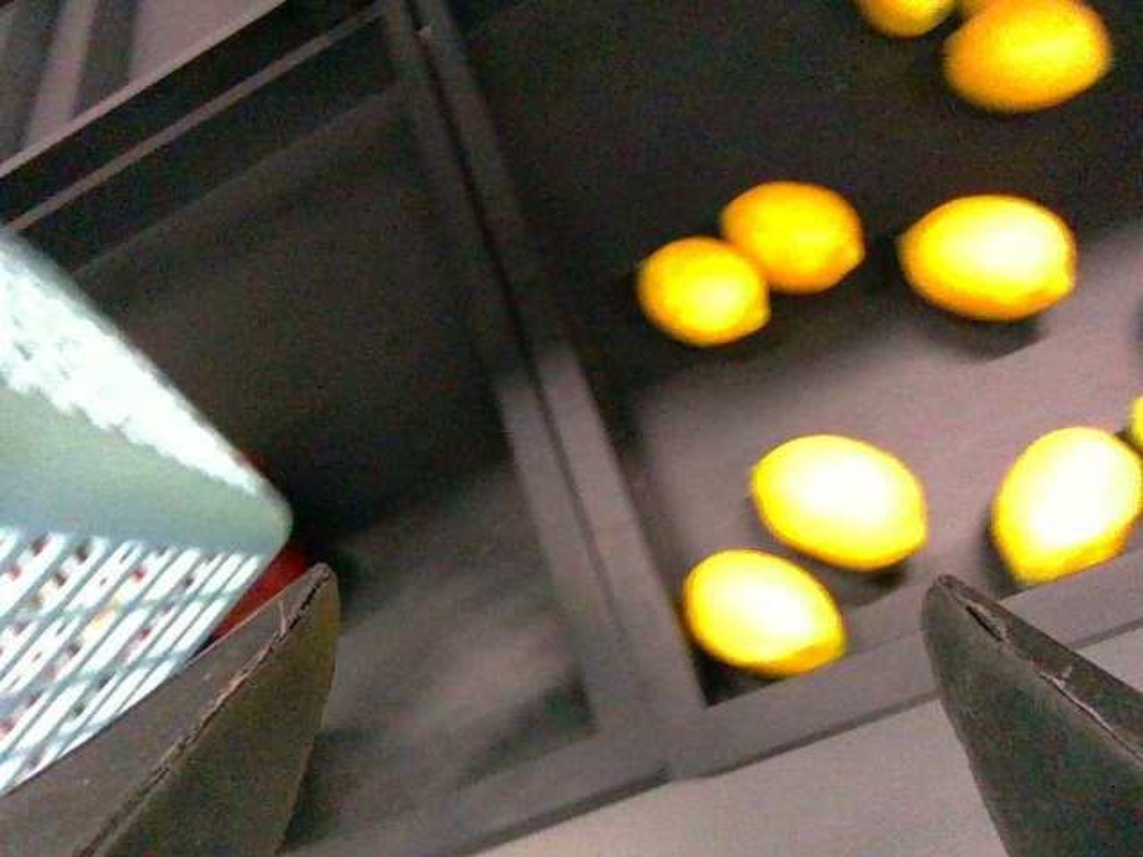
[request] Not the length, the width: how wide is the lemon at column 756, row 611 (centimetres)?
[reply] Just about 7.6 cm.
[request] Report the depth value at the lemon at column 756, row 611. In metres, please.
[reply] Close to 0.323 m.
